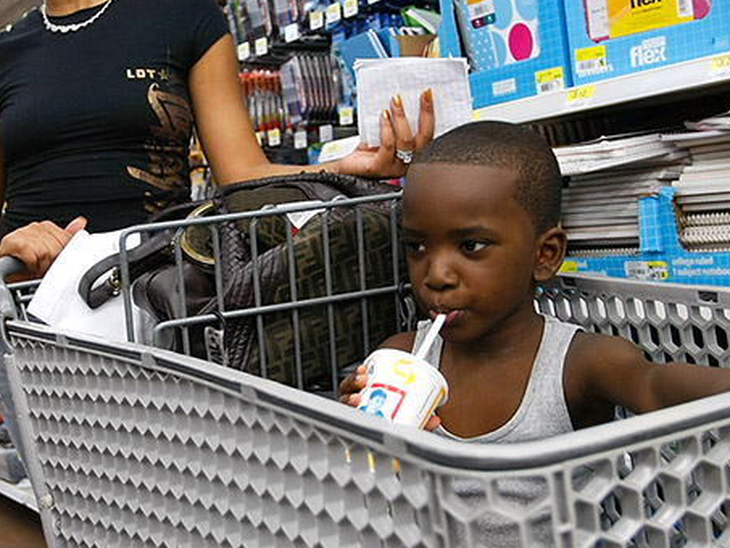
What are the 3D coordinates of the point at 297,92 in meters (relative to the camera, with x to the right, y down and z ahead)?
(-0.21, -0.56, 3.35)

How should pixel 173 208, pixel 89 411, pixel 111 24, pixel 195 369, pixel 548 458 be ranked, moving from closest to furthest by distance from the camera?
pixel 548 458
pixel 195 369
pixel 89 411
pixel 173 208
pixel 111 24

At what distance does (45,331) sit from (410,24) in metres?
1.50

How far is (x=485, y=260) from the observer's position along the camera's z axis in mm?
1195

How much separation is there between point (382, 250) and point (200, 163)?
2313mm

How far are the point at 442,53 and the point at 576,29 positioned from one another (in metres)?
0.36

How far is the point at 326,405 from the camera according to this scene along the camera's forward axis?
761mm

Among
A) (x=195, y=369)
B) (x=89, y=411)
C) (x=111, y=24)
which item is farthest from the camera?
(x=111, y=24)

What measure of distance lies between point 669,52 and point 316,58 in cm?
187

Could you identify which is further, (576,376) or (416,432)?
(576,376)

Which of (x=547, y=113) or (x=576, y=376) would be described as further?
(x=547, y=113)

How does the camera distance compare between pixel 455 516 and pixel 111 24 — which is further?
pixel 111 24

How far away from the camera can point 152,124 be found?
68.0 inches

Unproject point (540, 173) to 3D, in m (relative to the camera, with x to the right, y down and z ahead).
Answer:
(0.19, -0.11, 1.24)

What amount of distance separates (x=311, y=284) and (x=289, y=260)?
0.06 metres

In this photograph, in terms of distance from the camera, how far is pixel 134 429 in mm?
1043

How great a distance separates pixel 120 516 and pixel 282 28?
251 centimetres

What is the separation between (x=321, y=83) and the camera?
338 cm

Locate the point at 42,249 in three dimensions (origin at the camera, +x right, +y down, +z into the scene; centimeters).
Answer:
(-42, -3, 140)

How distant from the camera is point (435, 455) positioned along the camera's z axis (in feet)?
2.18

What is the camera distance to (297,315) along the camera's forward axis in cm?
139

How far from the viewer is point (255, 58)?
3.68 metres

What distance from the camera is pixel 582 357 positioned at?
1.26 metres
